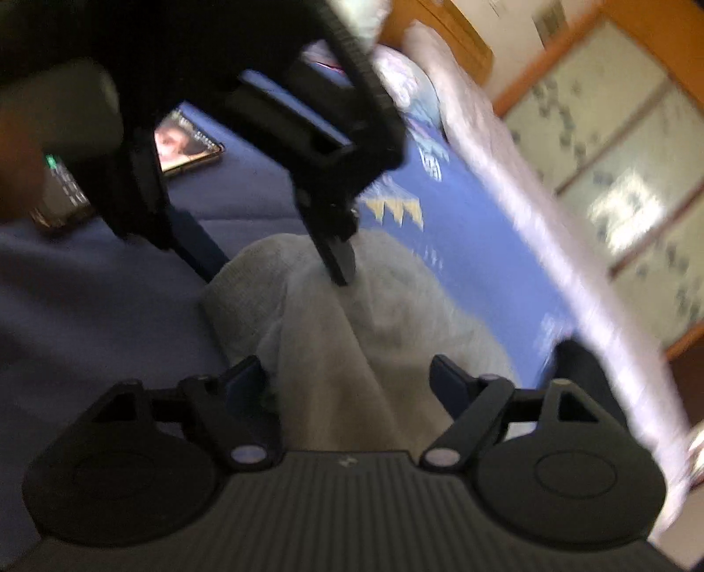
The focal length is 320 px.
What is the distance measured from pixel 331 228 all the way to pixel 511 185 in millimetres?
811

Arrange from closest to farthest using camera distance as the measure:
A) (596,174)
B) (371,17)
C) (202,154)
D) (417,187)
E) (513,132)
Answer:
(202,154) → (417,187) → (371,17) → (596,174) → (513,132)

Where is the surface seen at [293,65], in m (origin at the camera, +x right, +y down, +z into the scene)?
(-0.016, -0.069, 0.088)

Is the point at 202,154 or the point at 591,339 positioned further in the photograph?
the point at 591,339

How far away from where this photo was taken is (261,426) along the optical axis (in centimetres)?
13.9

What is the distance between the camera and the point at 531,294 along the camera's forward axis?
1.723ft

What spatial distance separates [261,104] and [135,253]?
10.9cm

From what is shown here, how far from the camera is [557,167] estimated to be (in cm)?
170.3

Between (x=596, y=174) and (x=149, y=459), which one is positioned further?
(x=596, y=174)

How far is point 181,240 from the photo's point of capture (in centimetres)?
14.6

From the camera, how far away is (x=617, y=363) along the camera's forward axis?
582 millimetres

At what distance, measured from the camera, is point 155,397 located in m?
0.076

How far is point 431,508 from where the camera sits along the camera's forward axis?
0.139 feet

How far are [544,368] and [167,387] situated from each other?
1.450 ft

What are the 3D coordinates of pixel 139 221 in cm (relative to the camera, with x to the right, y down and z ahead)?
(-9.0, -2.7, 12.2)

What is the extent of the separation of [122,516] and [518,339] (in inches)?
17.20

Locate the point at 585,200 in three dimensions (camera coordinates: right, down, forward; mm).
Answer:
(1530, -522, 1621)

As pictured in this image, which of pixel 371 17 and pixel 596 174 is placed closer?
pixel 371 17

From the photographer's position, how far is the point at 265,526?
39mm

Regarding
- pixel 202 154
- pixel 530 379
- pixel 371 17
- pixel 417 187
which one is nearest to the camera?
pixel 202 154

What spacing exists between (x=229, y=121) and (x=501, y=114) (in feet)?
7.703

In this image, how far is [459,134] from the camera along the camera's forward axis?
0.841 metres

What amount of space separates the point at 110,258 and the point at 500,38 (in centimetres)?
201.9
